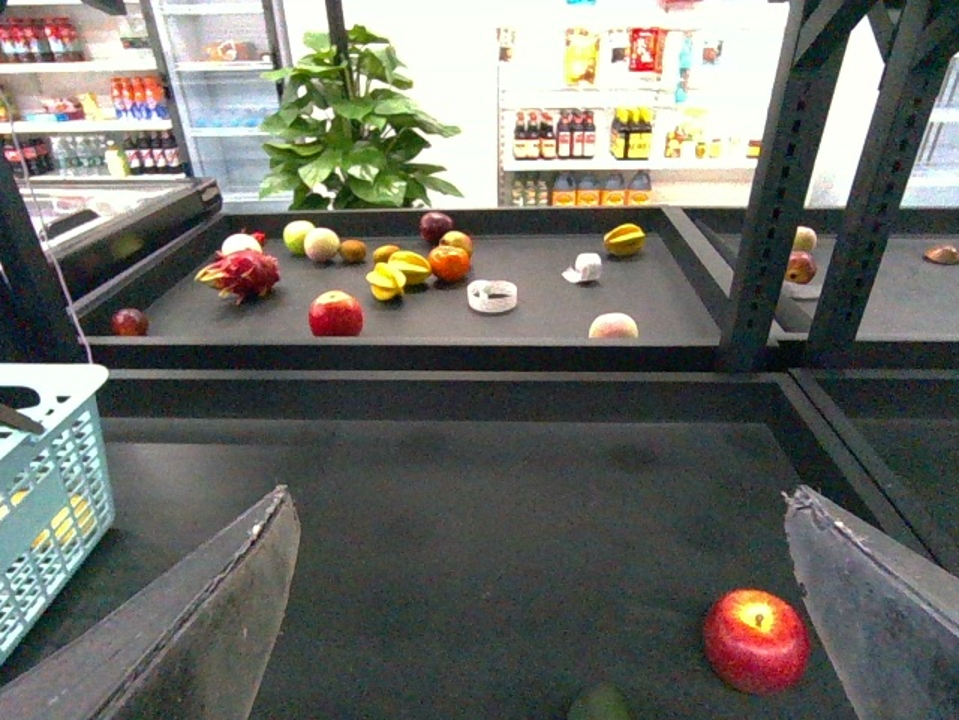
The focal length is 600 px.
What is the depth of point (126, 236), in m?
1.247
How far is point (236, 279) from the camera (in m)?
1.200
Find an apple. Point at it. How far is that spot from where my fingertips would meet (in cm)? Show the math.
Where the fingertips would meet: pixel (527, 501), depth ≈ 10.0 cm
Apple: pixel (757, 641), depth ≈ 48.2 cm
Ahead = object depth - fingertip depth = 48.2 - 10.0 = 38.2 cm
Right of the fingertips ≈ 21.8 cm
Down from the fingertips ≈ 20.1 cm
Total distance = √(ahead² + right² + down²) = √(38.2² + 21.8² + 20.1²) = 48.4 cm
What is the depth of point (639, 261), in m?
1.359
